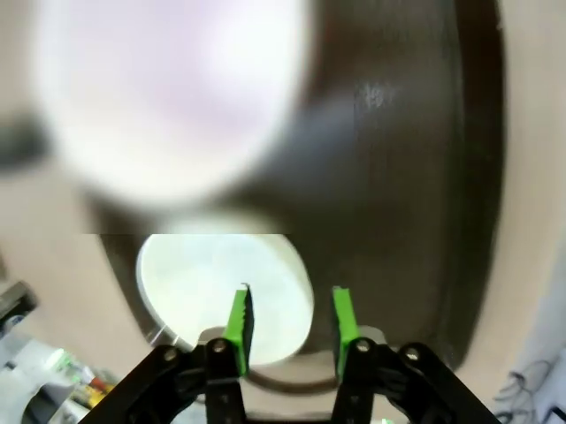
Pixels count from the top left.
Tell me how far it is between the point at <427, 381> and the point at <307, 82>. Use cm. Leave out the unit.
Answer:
15.8
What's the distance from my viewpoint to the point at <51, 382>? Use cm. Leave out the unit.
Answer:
62.5
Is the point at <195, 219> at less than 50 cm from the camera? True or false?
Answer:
true
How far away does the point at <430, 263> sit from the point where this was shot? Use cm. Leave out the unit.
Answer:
20.3
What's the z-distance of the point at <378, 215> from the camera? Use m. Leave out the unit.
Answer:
0.197
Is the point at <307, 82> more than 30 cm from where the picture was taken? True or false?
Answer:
false
